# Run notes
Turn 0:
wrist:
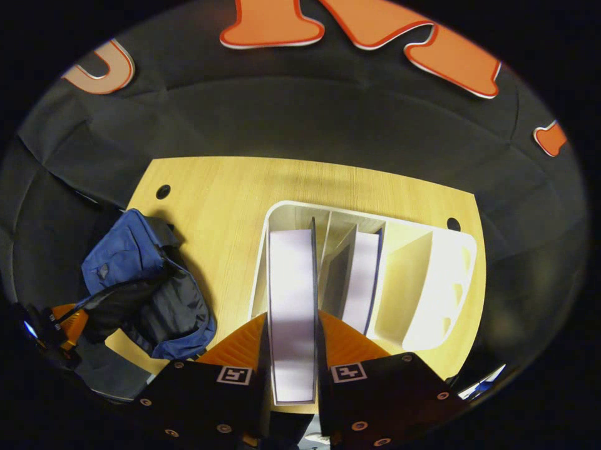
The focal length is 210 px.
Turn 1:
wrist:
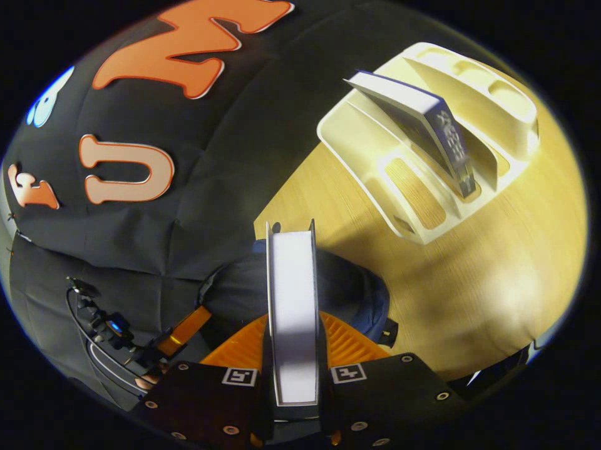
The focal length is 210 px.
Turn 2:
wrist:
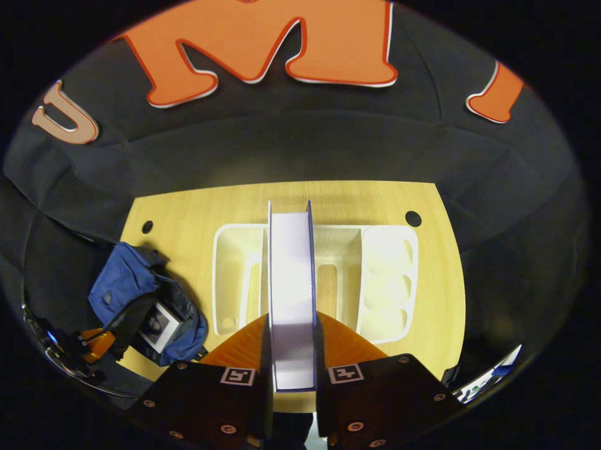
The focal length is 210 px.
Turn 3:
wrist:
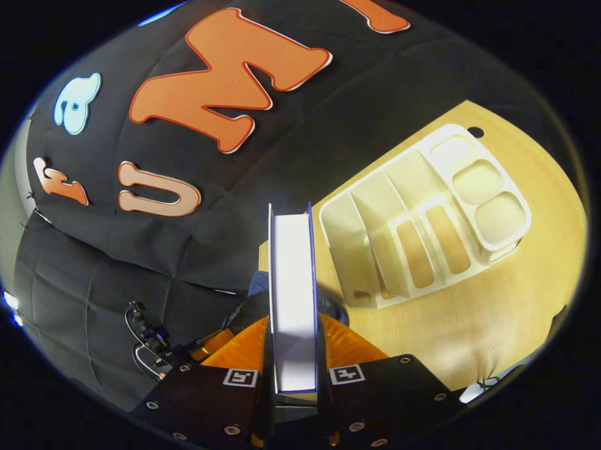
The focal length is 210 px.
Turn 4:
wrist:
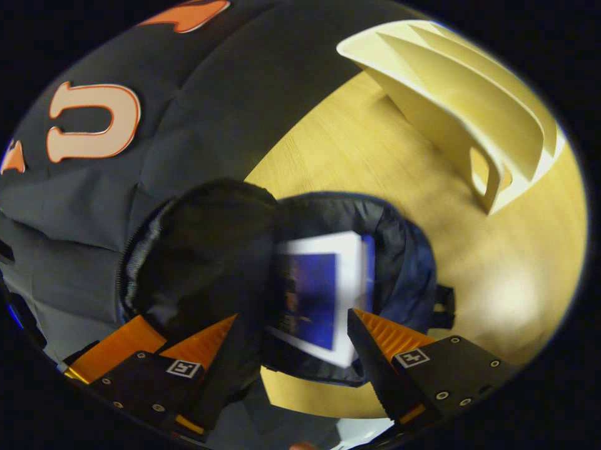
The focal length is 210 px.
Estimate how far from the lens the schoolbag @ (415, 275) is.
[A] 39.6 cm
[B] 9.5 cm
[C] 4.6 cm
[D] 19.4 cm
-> [D] 19.4 cm
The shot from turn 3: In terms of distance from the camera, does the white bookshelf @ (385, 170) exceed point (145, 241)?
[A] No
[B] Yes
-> [A] No
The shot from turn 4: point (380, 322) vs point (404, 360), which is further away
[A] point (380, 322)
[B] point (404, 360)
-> [A] point (380, 322)
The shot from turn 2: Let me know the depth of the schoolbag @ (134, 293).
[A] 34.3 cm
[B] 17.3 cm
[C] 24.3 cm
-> [A] 34.3 cm
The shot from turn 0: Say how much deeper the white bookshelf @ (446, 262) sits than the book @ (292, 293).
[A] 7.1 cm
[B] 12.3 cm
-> [B] 12.3 cm
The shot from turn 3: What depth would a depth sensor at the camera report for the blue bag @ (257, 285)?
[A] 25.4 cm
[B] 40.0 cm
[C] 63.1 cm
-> [C] 63.1 cm
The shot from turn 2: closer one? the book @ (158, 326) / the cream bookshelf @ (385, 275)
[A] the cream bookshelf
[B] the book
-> [A] the cream bookshelf
